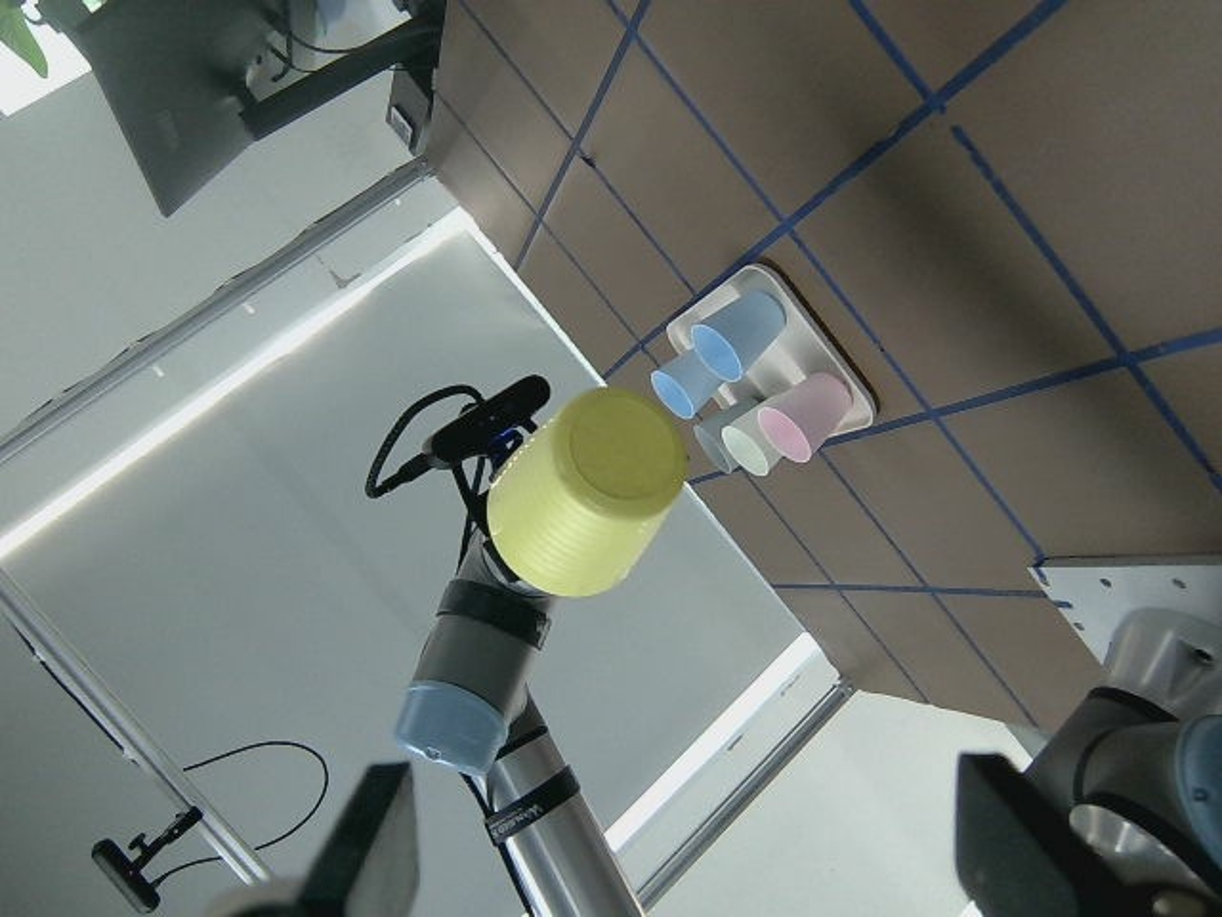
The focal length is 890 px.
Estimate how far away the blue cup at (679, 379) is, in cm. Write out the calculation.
True size: about 7.0 cm
Opposite edges: (665, 363), (702, 404)
Size in the image = sqrt((702 - 665)^2 + (404 - 363)^2) = 55 px
Distance = focal length * true size / size in the image = 890 * 7.0 / 55 = 113.3 cm
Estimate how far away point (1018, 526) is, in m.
0.903
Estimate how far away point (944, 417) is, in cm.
87.9
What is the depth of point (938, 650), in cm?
124.1
